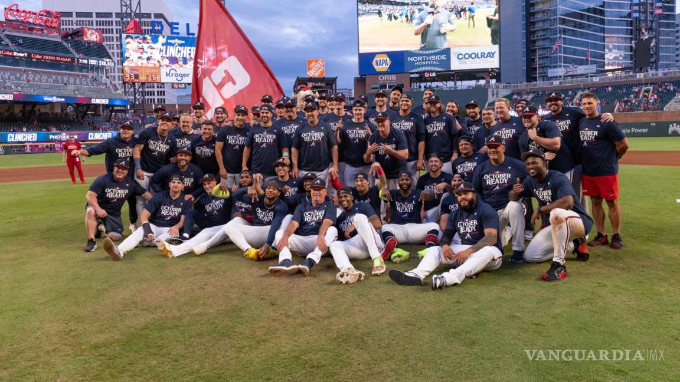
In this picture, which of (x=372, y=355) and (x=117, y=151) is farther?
(x=117, y=151)

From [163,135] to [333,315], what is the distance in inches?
229

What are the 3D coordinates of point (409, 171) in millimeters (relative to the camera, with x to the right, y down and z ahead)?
(1284, -363, 8312)

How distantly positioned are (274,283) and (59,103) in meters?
58.6

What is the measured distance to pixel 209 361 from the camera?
11.3ft

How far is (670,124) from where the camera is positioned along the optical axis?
38875 millimetres

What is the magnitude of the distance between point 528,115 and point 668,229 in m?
3.36

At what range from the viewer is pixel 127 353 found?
3613 millimetres

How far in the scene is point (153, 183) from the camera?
833cm

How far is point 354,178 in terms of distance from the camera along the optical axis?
27.3ft

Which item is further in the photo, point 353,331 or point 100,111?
point 100,111

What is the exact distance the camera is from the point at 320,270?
236 inches

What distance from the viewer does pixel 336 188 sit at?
308 inches

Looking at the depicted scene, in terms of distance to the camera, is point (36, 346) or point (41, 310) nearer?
point (36, 346)

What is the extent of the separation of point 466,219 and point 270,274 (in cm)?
263

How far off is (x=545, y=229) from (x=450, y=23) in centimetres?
4539

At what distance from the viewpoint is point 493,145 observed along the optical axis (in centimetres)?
638

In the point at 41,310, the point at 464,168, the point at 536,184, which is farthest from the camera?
the point at 464,168

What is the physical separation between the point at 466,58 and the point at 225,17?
4005cm

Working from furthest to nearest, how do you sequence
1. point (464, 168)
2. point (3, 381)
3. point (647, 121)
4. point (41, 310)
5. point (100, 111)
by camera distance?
point (100, 111) → point (647, 121) → point (464, 168) → point (41, 310) → point (3, 381)

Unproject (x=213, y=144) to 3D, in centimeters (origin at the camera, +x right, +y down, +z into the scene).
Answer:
(-240, -88, 856)

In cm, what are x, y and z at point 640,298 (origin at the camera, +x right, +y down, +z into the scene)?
(302, 108, 455)

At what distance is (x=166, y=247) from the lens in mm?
6684
